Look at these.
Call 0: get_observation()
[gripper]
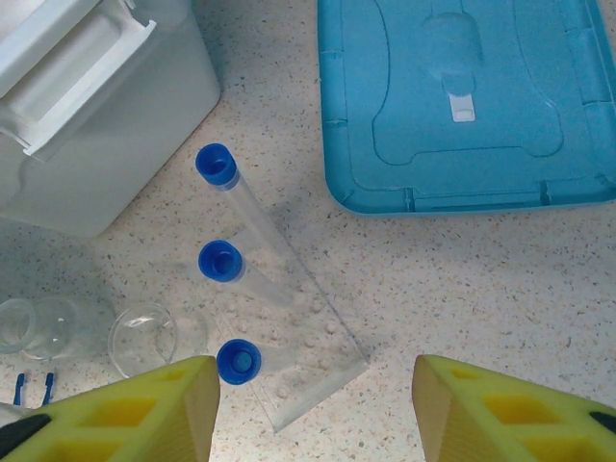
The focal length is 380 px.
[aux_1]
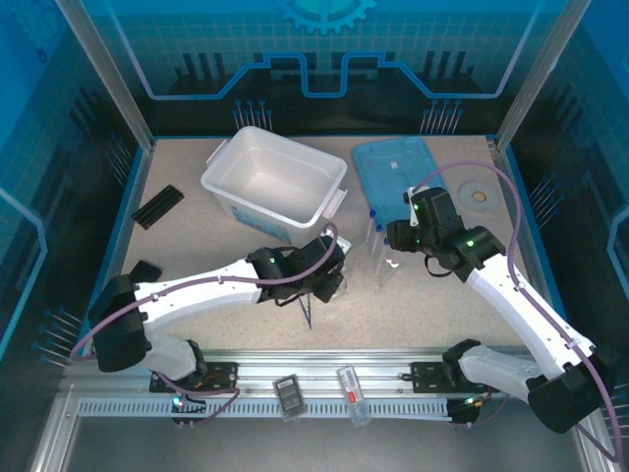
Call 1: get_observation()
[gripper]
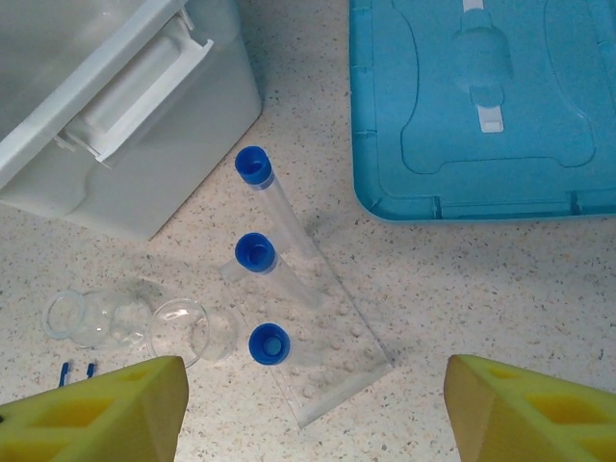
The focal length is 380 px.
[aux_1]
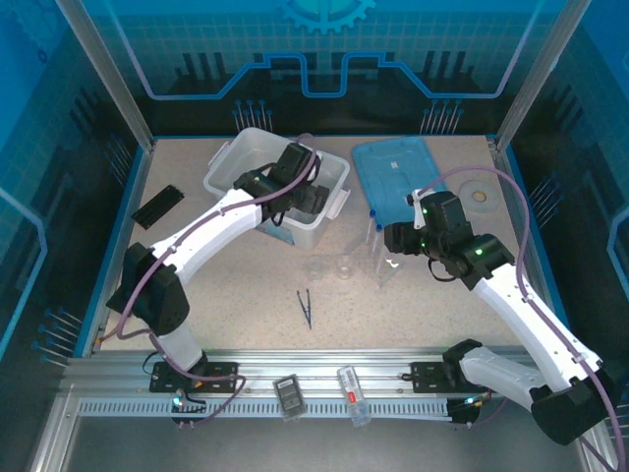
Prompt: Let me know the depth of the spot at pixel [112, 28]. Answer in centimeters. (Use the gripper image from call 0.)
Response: approx. 20.3 centimetres

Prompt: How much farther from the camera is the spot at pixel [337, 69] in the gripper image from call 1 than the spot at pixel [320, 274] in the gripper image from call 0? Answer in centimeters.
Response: 7.5 centimetres

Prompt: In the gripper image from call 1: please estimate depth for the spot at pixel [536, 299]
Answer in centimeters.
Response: approx. 28.4 centimetres

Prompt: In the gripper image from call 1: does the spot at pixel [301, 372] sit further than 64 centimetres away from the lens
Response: no

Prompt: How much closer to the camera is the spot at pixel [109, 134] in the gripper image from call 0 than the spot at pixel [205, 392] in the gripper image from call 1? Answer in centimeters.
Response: 4.4 centimetres

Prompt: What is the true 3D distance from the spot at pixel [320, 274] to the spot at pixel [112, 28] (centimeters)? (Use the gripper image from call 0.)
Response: approx. 21.1 centimetres

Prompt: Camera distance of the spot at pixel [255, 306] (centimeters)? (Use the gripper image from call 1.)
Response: approx. 31.8 centimetres

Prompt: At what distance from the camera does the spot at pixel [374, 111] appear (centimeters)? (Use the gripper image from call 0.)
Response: approx. 33.4 centimetres

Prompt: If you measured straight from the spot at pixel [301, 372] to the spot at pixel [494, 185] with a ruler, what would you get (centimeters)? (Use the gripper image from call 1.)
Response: approx. 21.9 centimetres

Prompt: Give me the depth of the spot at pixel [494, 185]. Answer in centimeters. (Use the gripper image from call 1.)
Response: approx. 31.1 centimetres

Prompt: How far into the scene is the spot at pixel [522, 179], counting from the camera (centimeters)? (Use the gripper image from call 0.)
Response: approx. 30.3 centimetres

